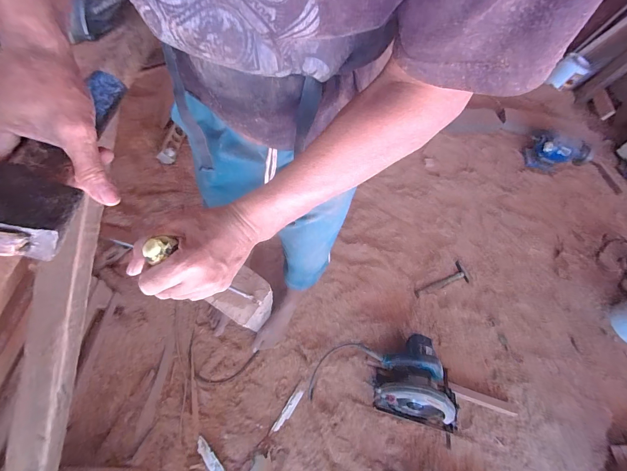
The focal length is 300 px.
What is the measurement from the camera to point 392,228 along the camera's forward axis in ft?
4.007

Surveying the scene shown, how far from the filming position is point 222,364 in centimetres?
92.5

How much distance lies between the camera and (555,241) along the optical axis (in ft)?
4.035

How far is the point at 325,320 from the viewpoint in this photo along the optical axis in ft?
3.300

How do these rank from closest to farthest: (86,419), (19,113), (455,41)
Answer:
(455,41), (19,113), (86,419)

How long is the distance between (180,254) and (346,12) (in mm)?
235

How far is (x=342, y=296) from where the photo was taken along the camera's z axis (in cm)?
103.7

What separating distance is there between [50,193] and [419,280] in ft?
3.479

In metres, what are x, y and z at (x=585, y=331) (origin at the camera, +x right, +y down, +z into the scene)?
(0.909, 0.322, 0.999)

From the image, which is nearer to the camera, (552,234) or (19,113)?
(19,113)

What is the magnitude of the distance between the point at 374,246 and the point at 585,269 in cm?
83.0

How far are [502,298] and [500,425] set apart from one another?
16.34 inches

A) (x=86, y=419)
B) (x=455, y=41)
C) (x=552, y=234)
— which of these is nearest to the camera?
(x=455, y=41)

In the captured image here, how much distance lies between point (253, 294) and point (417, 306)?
764 millimetres

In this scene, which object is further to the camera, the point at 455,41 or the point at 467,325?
the point at 467,325

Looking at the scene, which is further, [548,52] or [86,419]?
[86,419]

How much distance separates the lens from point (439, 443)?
811 mm

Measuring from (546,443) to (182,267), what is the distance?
1081 millimetres

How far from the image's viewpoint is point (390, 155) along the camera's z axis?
0.934 ft

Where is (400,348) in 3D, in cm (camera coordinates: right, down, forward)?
(27.6, 35.8, 94.7)

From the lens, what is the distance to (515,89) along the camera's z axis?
0.207 metres

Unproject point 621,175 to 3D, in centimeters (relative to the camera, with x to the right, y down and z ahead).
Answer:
(150.9, -29.5, 146.1)

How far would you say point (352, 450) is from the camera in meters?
0.791
